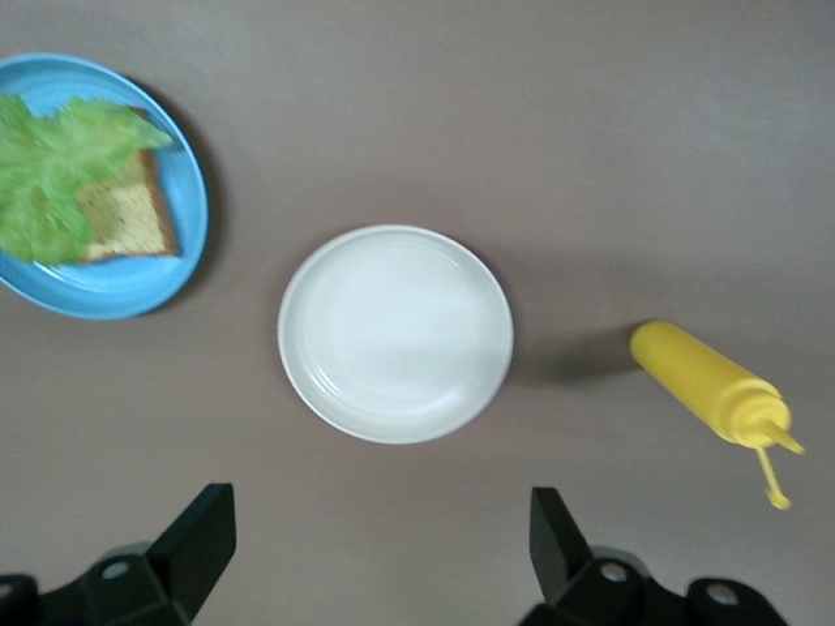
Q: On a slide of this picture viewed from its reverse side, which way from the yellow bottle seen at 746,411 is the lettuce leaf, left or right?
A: right
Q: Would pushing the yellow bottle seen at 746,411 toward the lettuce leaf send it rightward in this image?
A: no
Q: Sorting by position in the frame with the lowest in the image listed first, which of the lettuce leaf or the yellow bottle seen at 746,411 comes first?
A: the yellow bottle
